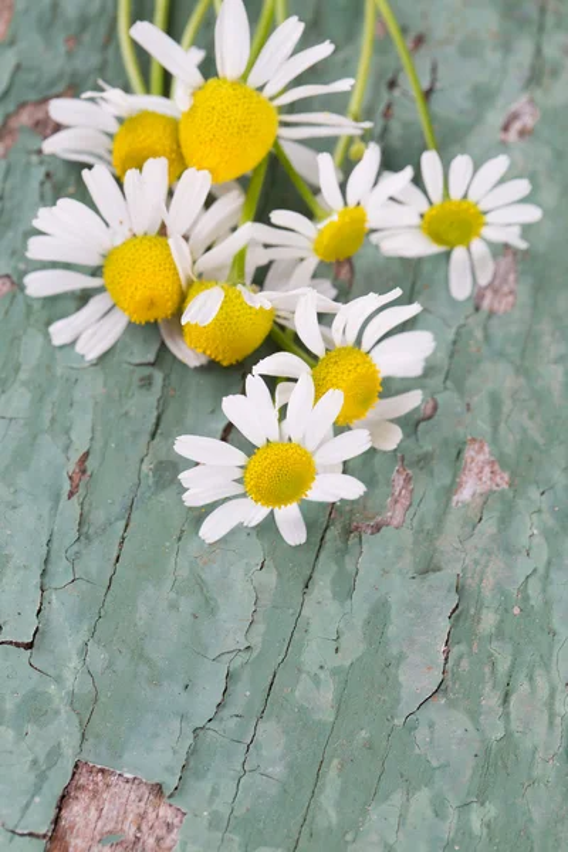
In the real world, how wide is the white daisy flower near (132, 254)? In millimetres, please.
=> My estimate is 21 millimetres.
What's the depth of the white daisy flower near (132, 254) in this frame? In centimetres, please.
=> Looks like 13.4 centimetres.
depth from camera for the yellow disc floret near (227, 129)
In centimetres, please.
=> Depth: 13.1 centimetres.
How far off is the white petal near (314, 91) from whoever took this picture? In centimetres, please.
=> Approximately 13.3 centimetres.
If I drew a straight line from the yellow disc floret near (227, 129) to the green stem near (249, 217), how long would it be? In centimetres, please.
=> Roughly 1.0 centimetres.
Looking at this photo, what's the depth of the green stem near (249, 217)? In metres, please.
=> Estimated at 0.137 metres.
